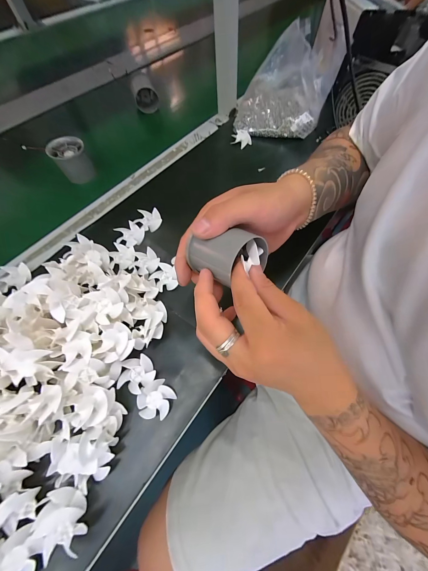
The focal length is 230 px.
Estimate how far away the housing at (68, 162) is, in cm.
39.4
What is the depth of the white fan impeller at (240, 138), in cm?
48.1
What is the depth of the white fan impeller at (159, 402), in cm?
26.6
